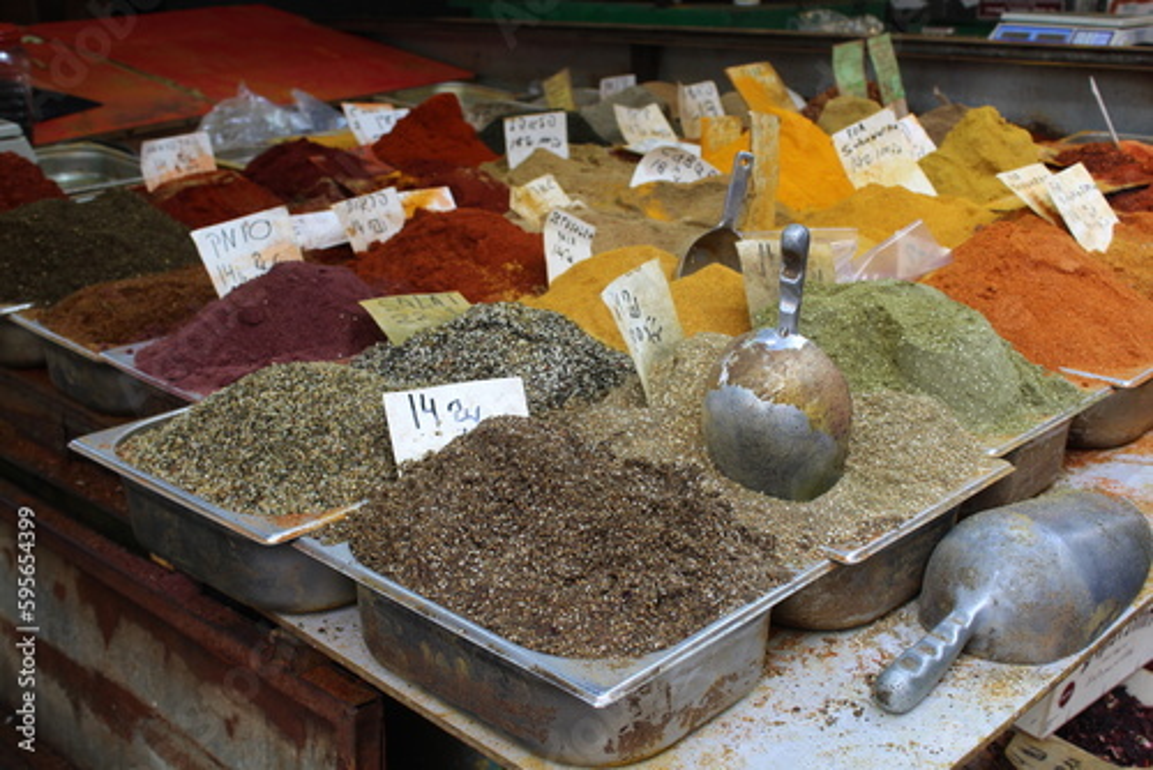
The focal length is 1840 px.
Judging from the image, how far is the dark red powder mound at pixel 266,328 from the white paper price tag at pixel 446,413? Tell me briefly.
Best guess: 0.32 meters.
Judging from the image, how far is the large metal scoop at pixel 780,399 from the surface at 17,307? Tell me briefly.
Best guess: 0.90 meters.
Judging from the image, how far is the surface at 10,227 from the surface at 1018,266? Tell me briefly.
Best guess: 1.10 meters.
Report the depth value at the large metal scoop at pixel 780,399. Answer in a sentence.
It's roughly 1.42 meters from the lens.
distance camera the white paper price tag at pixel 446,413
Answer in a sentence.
The depth is 1.53 meters.
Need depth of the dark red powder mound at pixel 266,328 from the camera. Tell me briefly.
Estimated at 1.77 meters.
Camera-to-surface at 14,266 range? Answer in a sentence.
It's 1.98 meters away.
